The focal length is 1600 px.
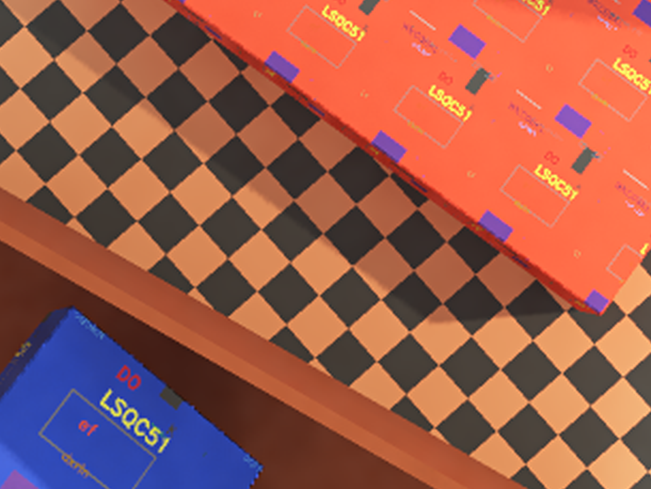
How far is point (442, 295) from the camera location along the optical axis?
667 mm

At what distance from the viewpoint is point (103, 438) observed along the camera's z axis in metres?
0.555

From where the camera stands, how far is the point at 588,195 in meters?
0.621

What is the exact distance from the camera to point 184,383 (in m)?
0.660

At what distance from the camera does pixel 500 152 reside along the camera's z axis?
24.43 inches

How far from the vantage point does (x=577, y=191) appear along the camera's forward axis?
0.621 meters
